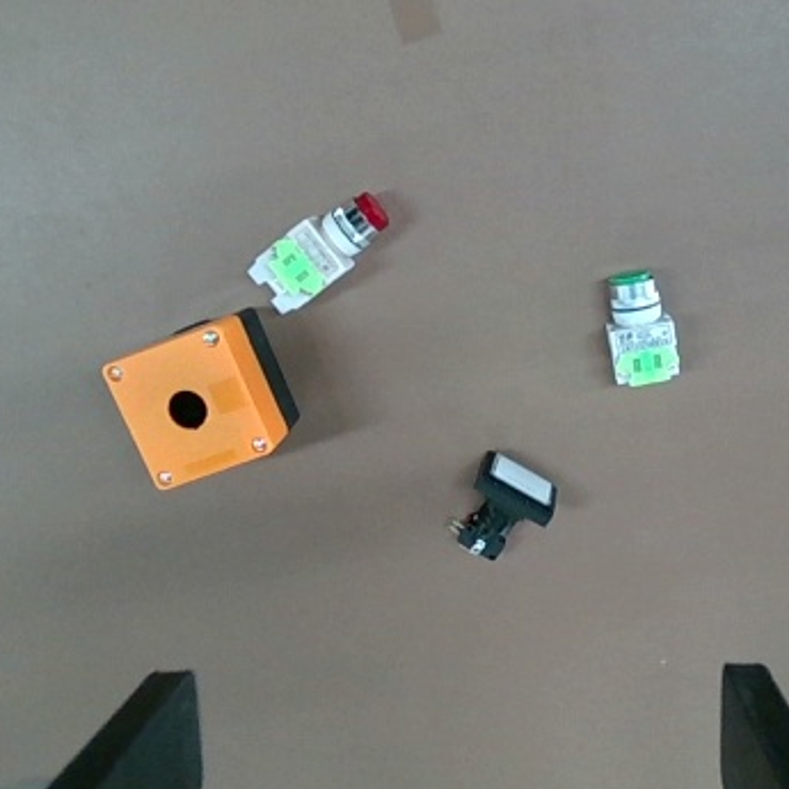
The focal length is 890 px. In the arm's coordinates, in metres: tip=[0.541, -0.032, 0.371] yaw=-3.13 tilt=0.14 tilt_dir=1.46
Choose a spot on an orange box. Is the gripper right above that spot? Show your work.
Orange box: pixel (200, 401)
Going straight down, the gripper lands at: (514, 312)
Offset right in the picture ≈ -0.175 m
Offset up in the picture ≈ -0.037 m
Picture right, in the arm's axes = (cos(yaw), sin(yaw)) = (cos(-3.13), sin(-3.13)) = (-1.000, -0.012)
Picture up, in the arm's axes = (-sin(yaw), cos(yaw)) = (0.012, -1.000)
Move = offset right × picture right + offset up × picture up = -0.175 × (-1.000, -0.012) + (-0.037) × (0.012, -1.000) = (0.175, 0.039) m
Target = tip + move = (0.541, -0.032) + (0.175, 0.039) = (0.716, 0.007) m
Length of the move = √(0.175² + 0.039²) = 0.179 m
Lined up (within 0.02 m)? 0.179 ≥ 0.02, so no
